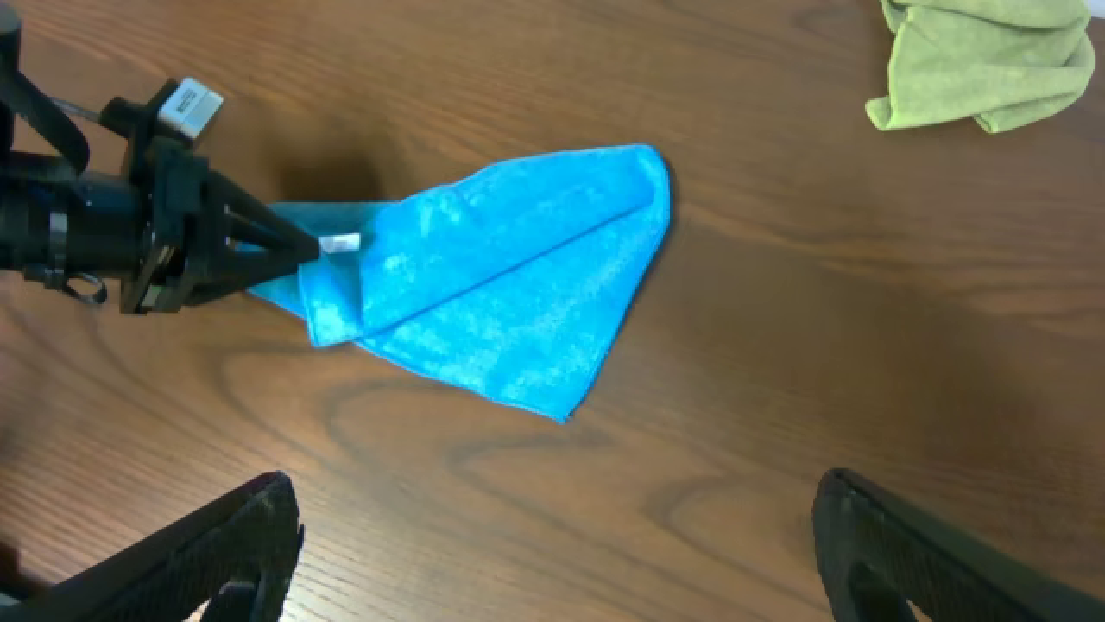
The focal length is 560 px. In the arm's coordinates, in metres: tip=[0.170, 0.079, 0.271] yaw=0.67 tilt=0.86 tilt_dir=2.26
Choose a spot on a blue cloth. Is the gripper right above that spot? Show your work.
Blue cloth: at (480, 291)
Spot straight below the gripper: (558, 550)
Gap right in the picture ≈ -0.057 m
Gap up in the picture ≈ 0.176 m
Picture right, in the arm's axes = (cos(yaw), sin(yaw)) = (cos(0.67), sin(0.67)) = (0.784, 0.621)
Picture up, in the arm's axes = (-sin(yaw), cos(yaw)) = (-0.621, 0.784)
Move = gap right × picture right + gap up × picture up = -0.057 × (0.784, 0.621) + 0.176 × (-0.621, 0.784) = (-0.154, 0.103) m
Goal = tip + move = (0.170, 0.079) + (-0.154, 0.103) = (0.016, 0.182) m
Length of the move = √((-0.154)² + 0.103²) = 0.185 m
Lined up (within 0.02 m)? 0.185 ≥ 0.02, so no
